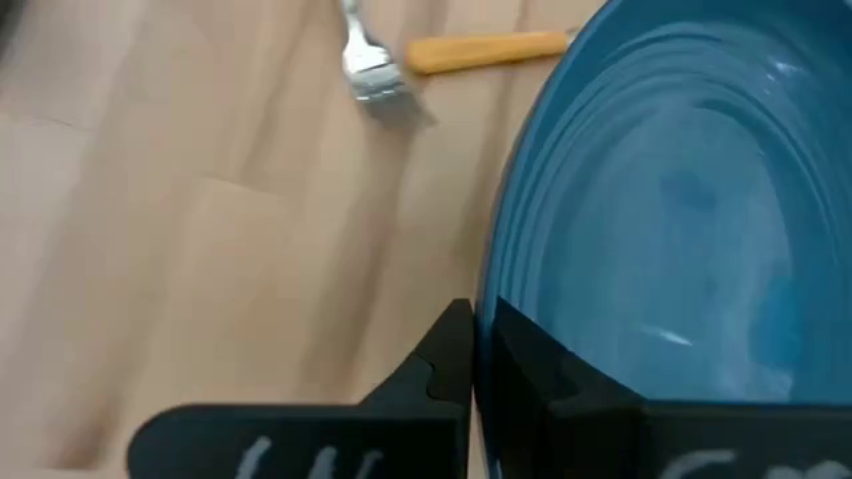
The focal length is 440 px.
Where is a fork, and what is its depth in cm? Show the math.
Pixel: (382, 92)
Opposite edges: (349, 81), (390, 56)
Apparent span = sqrt((390 - 349)^2 + (81 - 56)^2) = 48 px
Actual span ≈ 2.5 cm
Depth = focal length * actual span / apparent span = 440 * 2.5 / 48 = 22.9 cm
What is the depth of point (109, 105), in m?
0.185
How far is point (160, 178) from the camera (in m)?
0.187
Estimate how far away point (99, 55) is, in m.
0.186
